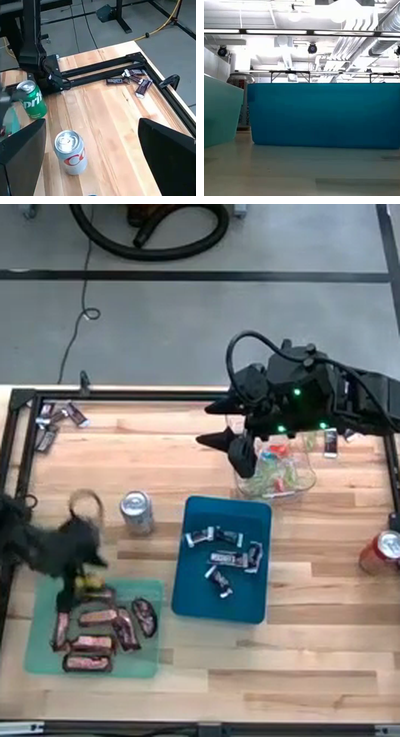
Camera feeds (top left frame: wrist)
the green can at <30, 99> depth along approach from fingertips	14.8in
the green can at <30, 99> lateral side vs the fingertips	left
